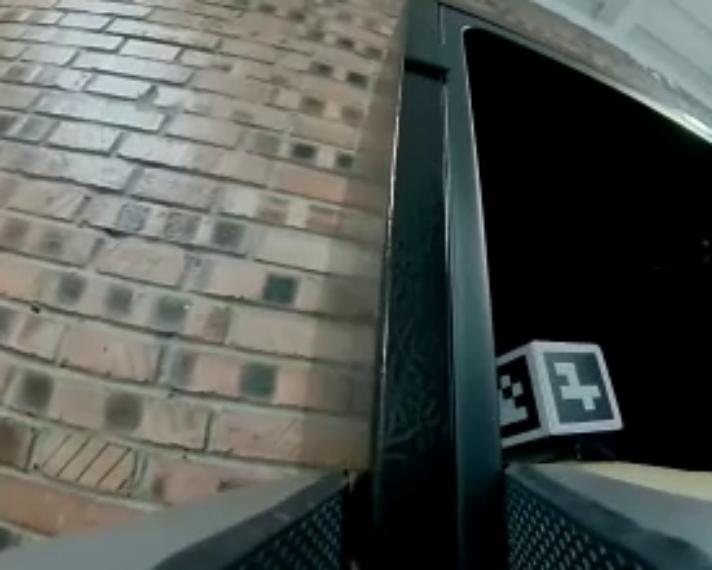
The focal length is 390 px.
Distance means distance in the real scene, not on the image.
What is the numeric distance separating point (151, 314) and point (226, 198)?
18.5cm

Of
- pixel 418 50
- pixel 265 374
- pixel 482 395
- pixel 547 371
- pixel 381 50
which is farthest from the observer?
pixel 381 50

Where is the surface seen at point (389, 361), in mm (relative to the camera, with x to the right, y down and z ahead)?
(9, 22, 110)

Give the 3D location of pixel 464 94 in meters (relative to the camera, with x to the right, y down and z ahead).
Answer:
(0.045, -0.082, 0.152)

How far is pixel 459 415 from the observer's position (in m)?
0.105

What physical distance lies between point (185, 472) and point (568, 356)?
38.2 centimetres

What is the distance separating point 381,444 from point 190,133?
598 millimetres

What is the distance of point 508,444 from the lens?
0.229 m

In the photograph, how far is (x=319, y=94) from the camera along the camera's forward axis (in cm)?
66.6

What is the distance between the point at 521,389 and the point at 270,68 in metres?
0.693

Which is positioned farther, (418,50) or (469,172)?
(418,50)

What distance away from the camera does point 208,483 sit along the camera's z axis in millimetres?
383

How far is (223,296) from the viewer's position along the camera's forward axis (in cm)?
47.3

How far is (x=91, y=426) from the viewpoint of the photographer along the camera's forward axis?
0.380m

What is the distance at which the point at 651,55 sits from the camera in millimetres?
1549

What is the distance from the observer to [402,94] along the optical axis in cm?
14.8

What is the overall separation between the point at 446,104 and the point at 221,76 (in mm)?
630

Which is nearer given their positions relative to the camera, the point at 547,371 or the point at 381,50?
the point at 547,371

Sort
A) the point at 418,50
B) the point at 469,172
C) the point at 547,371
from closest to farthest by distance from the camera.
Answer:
the point at 469,172
the point at 418,50
the point at 547,371

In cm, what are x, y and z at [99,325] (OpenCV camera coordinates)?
(-29.6, 4.8, 42.6)

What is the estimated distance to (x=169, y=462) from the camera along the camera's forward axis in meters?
0.384

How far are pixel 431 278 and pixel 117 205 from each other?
0.516 metres

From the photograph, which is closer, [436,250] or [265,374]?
[436,250]
